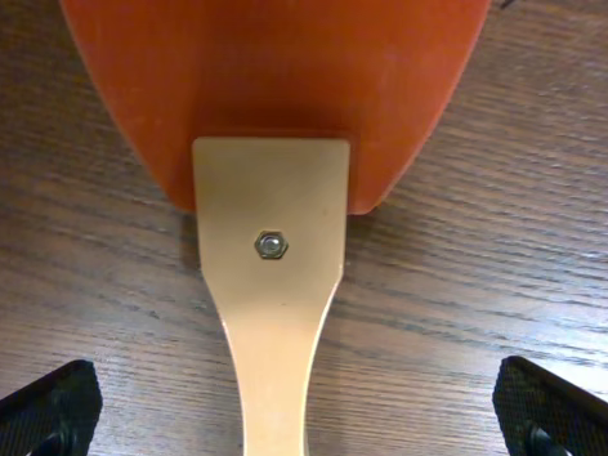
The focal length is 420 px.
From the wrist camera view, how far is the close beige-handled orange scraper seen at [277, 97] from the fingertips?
2.5 inches
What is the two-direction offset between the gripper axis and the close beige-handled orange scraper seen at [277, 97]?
left: 0.2 inches; up: 2.3 inches
